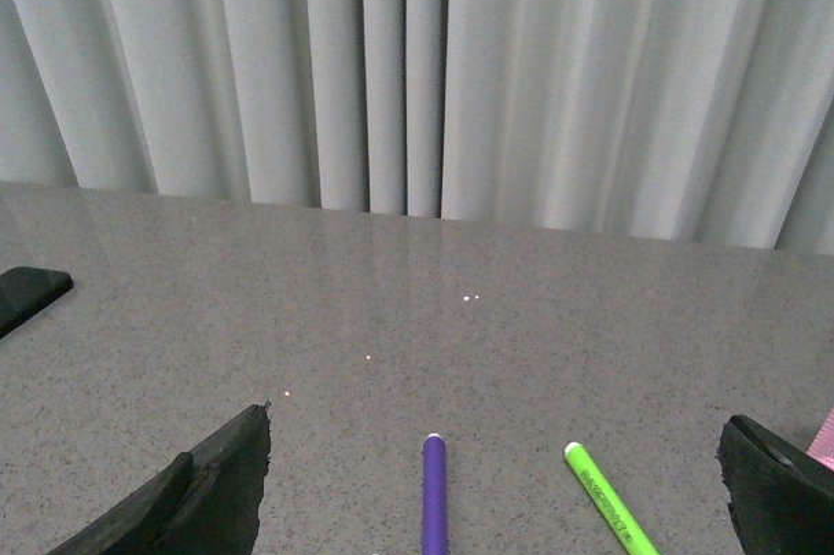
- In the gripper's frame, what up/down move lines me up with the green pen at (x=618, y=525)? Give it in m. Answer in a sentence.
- The TCP, moving up or down in the gripper's own frame to center on the green pen at (x=618, y=525), needs to go 0.208 m down.
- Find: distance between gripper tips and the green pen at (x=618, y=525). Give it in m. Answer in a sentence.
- The gap from the gripper tips to the green pen at (x=618, y=525) is around 0.270 m.
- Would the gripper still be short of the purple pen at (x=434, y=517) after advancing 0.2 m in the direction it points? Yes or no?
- no
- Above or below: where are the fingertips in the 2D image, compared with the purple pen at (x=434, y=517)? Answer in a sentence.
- In the 2D image, the fingertips are above the purple pen at (x=434, y=517).
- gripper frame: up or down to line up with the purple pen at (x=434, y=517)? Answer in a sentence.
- In the end effector's frame, the vertical direction toward the purple pen at (x=434, y=517) is down.
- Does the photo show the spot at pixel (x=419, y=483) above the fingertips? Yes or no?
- No.
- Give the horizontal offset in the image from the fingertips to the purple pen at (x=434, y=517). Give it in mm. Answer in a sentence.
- The left/right displacement of the purple pen at (x=434, y=517) relative to the tool tip is 11 mm left.
